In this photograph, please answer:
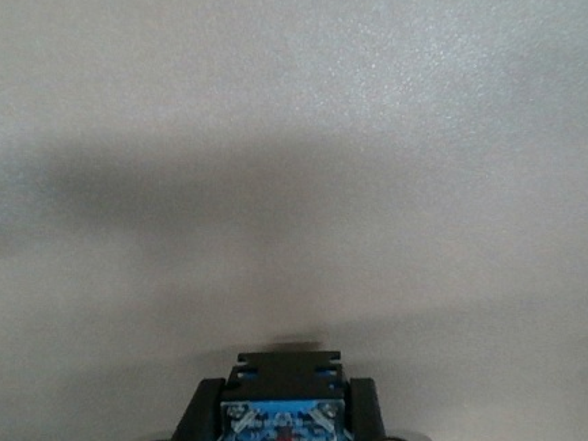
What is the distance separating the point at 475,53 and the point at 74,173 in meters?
0.128

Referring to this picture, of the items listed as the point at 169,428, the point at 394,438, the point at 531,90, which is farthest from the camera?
the point at 169,428

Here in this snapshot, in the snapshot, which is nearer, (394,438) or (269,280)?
(394,438)

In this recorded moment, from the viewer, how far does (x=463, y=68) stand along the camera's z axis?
0.514ft

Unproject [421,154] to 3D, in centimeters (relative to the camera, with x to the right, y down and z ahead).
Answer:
(4.0, -2.1, 16.2)

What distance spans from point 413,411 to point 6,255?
143 mm

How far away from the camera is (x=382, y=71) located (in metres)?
0.157

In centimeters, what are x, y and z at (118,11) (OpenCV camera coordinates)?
(-5.1, -6.2, 15.6)

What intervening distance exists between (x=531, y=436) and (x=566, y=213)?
0.079 meters

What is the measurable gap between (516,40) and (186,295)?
130 mm

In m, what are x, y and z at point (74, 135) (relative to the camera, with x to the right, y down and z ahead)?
(-0.067, -0.026, 0.163)

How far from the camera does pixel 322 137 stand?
0.162 meters

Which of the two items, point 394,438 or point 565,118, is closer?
point 394,438

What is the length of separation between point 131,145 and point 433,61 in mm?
96

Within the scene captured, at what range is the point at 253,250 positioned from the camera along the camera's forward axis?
0.169 m

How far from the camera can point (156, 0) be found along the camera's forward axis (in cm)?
15.5

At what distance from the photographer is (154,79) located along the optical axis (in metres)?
0.159

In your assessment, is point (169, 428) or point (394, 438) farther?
point (169, 428)

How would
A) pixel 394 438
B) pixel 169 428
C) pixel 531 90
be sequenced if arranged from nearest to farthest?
pixel 394 438 → pixel 531 90 → pixel 169 428

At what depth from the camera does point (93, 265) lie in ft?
0.559

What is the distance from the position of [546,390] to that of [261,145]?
127mm

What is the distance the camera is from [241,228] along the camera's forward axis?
0.549 feet

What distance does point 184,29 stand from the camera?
15.6 centimetres
